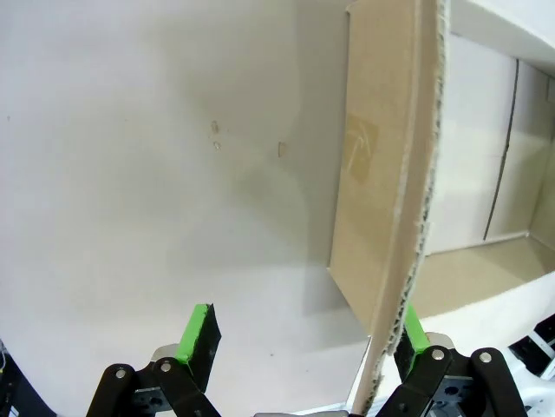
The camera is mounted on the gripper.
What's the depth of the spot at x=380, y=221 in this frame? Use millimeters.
197mm
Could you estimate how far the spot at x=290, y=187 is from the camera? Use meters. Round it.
0.27m
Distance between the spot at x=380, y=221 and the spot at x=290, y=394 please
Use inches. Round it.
13in
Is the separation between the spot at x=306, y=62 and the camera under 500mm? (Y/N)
Y
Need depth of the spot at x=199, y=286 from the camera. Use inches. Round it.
12in
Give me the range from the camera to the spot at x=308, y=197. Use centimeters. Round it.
28cm
